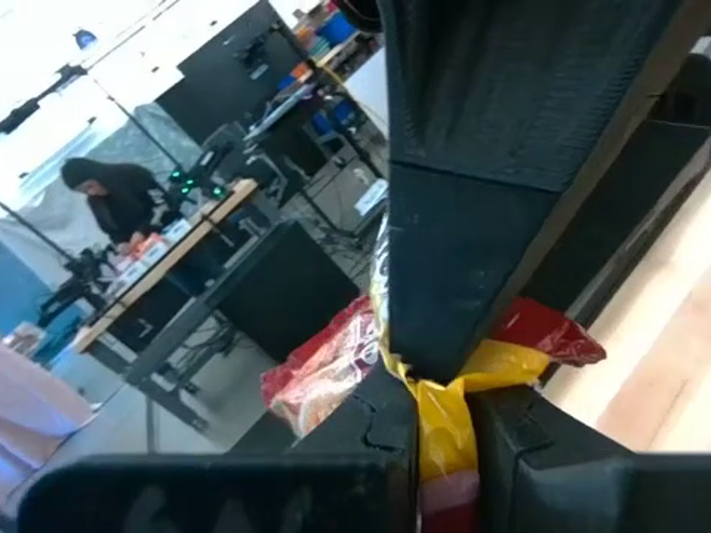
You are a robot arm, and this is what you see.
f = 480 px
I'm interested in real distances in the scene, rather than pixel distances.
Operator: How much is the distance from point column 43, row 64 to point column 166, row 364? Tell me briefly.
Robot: About 2.362 m, straight-line.
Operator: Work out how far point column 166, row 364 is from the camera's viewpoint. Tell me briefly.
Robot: Close to 3.161 m.
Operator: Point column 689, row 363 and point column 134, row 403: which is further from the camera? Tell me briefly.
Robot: Point column 134, row 403 is farther.
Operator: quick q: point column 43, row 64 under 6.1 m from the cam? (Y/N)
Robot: Y.
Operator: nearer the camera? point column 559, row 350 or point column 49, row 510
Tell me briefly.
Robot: The nearer one is point column 49, row 510.
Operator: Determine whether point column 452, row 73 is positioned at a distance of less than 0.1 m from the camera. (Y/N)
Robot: Y.
